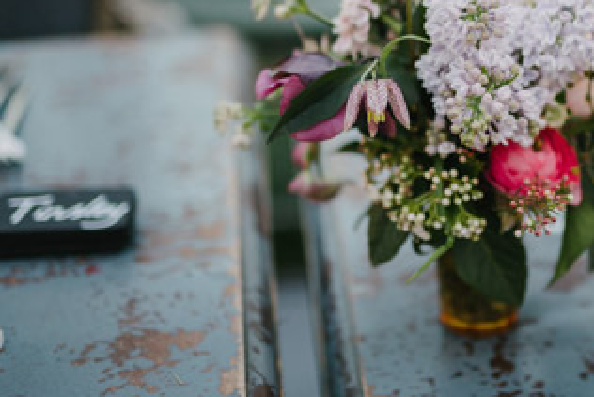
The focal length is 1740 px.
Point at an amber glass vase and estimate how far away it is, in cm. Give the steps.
Pixel: (470, 305)
Edge pixels: (437, 275), (504, 330)
Apparent size = √((504 - 437)² + (330 - 275)²) = 87 px
Physical size ≈ 5.3 cm
Distance from the camera = focal length · physical size / apparent size = 1740 · 5.3 / 87 = 106.0 cm
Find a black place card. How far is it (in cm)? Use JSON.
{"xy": [59, 222], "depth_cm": 113.3}
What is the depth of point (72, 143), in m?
1.29
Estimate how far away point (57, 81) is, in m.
1.42
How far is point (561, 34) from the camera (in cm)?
97.5
